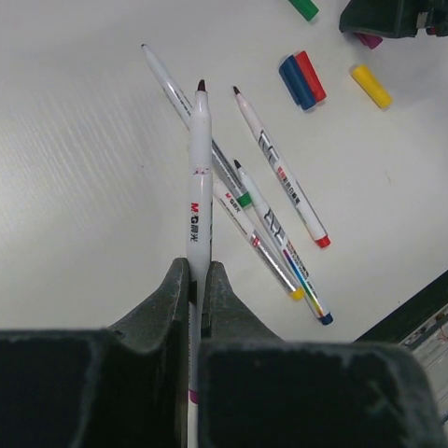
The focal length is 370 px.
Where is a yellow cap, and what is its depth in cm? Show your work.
Position in the image: (362, 75)
Edges: (355, 67), (389, 105)
Size in the image = sqrt((389 - 355)^2 + (105 - 67)^2) = 51 px
Physical size ≈ 4.3 cm
Distance = focal length * physical size / size in the image = 370 * 4.3 / 51 = 31.2 cm
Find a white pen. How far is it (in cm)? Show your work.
Position in the image: (289, 184)
Edges: (233, 87), (326, 247)
Size in the image = sqrt((326 - 233)^2 + (247 - 87)^2) = 185 px
Physical size ≈ 13.5 cm
Distance = focal length * physical size / size in the image = 370 * 13.5 / 185 = 27.0 cm
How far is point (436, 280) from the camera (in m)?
0.312
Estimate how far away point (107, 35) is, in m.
0.241
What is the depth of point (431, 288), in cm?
31.0
